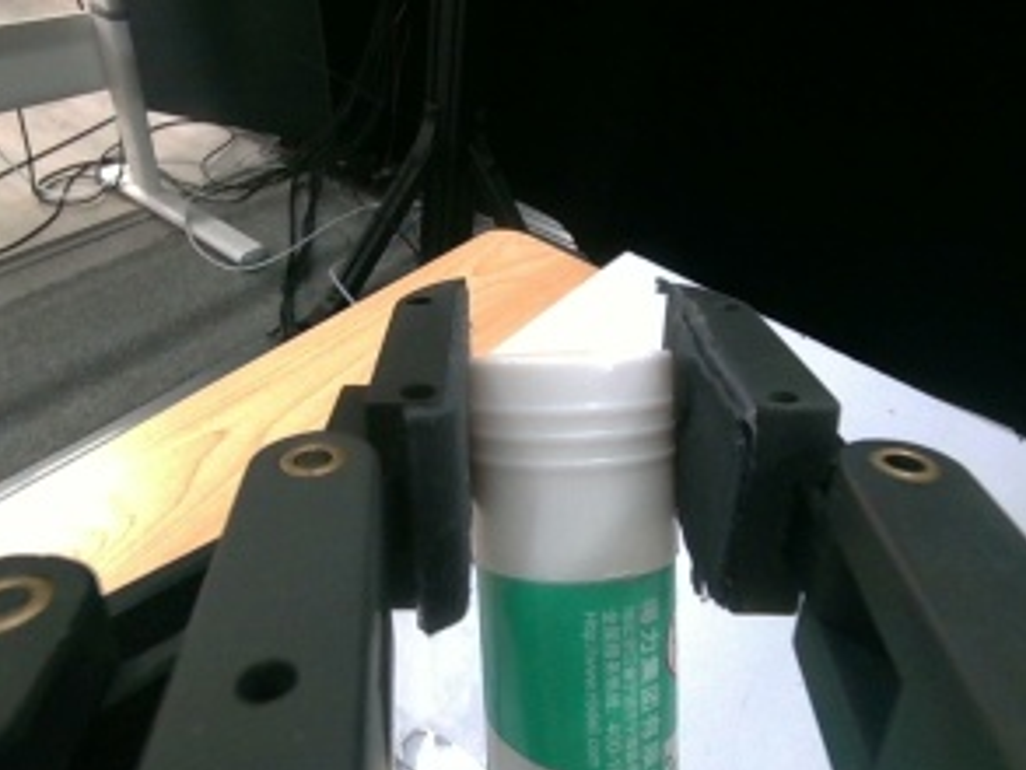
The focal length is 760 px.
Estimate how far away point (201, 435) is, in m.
0.367
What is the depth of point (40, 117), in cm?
196.7
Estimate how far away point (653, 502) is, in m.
0.102
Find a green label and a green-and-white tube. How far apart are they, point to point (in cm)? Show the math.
Green label: pixel (579, 638), depth ≈ 10.0 cm
Green-and-white tube: pixel (572, 411), depth ≈ 9.8 cm
Offset across the image ≈ 3.0 cm
Depth offset = 10.0 − 9.8 = 0.2 cm
Distance = √(offset across the image² + depth offset²) = √(3.0² + 0.2²) = 3.0 cm
